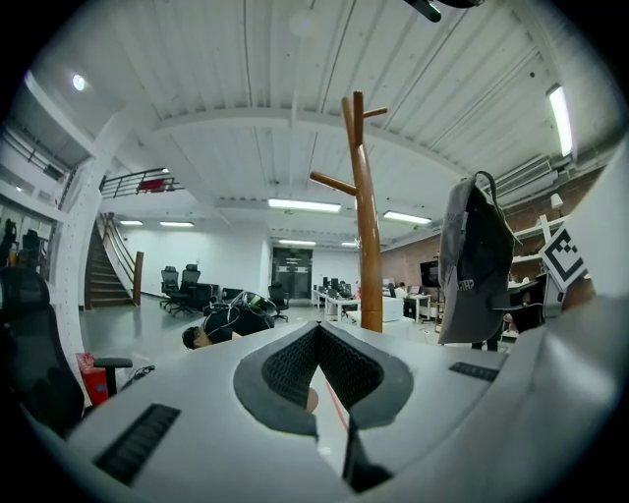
In three-dimensional space, how far apart are the spot at pixel (397, 327) and the spot at pixel (283, 175)?
Options: 262 centimetres | 165 centimetres
Answer:
262 centimetres
What's the range from the camera to the spot at pixel (437, 210)?
Options: 44 centimetres | 83 centimetres | 292 centimetres | 156 centimetres
Answer:
292 centimetres
Checking: how far is the spot at pixel (339, 117) from the spot at pixel (200, 308)?
Options: 441 centimetres | 794 centimetres
Answer:
441 centimetres
What's the distance between the spot at pixel (197, 253) and the spot at pixel (437, 210)?
Options: 1083 centimetres | 636 centimetres
Answer:
636 centimetres
What's the range from the camera to the spot at pixel (283, 175)?
Options: 217 centimetres | 449 centimetres | 105 centimetres
Answer:
217 centimetres
